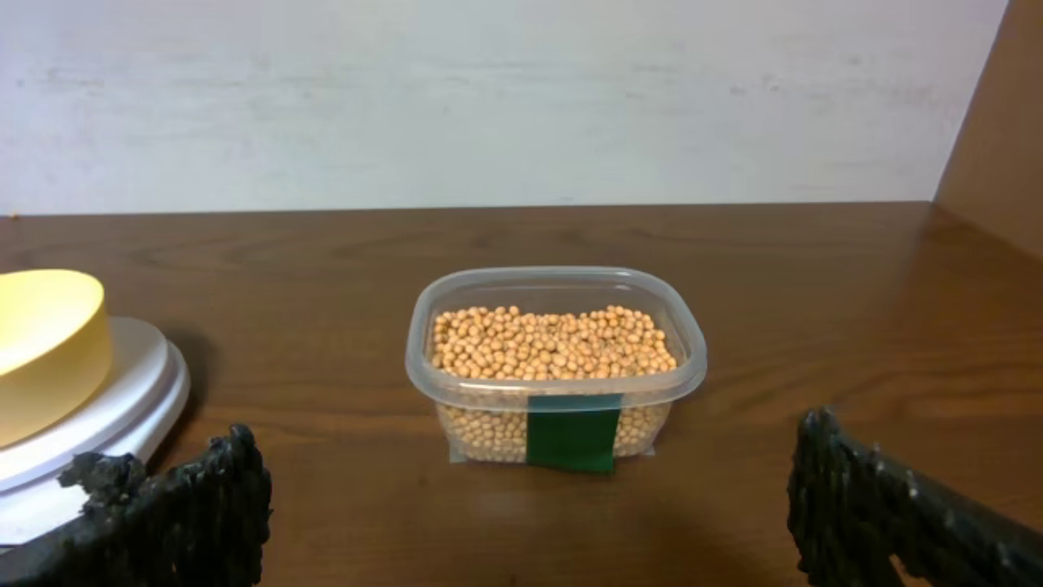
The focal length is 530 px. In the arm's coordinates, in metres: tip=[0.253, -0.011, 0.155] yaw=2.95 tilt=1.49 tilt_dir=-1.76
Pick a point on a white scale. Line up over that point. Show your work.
White scale: at (121, 424)
Spot straight below the gripper: below the image
Gap right in the image ~ -0.214 m
Gap up in the image ~ 0.144 m
Image right, in the arm's axes = (cos(yaw), sin(yaw)) = (cos(2.95), sin(2.95)) = (-0.982, 0.190)
Image up, in the arm's axes = (-sin(yaw), cos(yaw)) = (-0.190, -0.982)
Move = gap right * image right + gap up * image up = -0.214 * (-0.982, 0.190) + 0.144 * (-0.190, -0.982) = (0.183, -0.182) m
Goal = tip + move = (0.253, -0.011) + (0.183, -0.182) = (0.436, -0.193) m
Distance to move = sqrt(0.183**2 + (-0.182)**2) = 0.258 m
Already lined up (within 0.02 m)? 0.258 >= 0.02, so no
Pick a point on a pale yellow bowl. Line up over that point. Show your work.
Pale yellow bowl: at (56, 341)
Spot straight below the gripper: below the image
Gap right in the image ~ -0.228 m
Gap up in the image ~ 0.146 m
Image right, in the arm's axes = (cos(yaw), sin(yaw)) = (cos(2.95), sin(2.95)) = (-0.982, 0.190)
Image up, in the arm's axes = (-sin(yaw), cos(yaw)) = (-0.190, -0.982)
Move = gap right * image right + gap up * image up = -0.228 * (-0.982, 0.190) + 0.146 * (-0.190, -0.982) = (0.196, -0.187) m
Goal = tip + move = (0.253, -0.011) + (0.196, -0.187) = (0.449, -0.198) m
Distance to move = sqrt(0.196**2 + (-0.187)**2) = 0.271 m
Already lined up (within 0.02 m)? 0.271 >= 0.02, so no
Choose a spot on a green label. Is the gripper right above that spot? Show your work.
Green label: at (571, 434)
Spot straight below the gripper: below the image
Gap right in the image ~ 0.027 m
Gap up in the image ~ 0.134 m
Image right, in the arm's axes = (cos(yaw), sin(yaw)) = (cos(2.95), sin(2.95)) = (-0.982, 0.190)
Image up, in the arm's axes = (-sin(yaw), cos(yaw)) = (-0.190, -0.982)
Move = gap right * image right + gap up * image up = 0.027 * (-0.982, 0.190) + 0.134 * (-0.190, -0.982) = (-0.052, -0.126) m
Goal = tip + move = (0.253, -0.011) + (-0.052, -0.126) = (0.201, -0.137) m
Distance to move = sqrt((-0.052)**2 + (-0.126)**2) = 0.136 m
Lined up (within 0.02 m)? 0.136 >= 0.02, so no
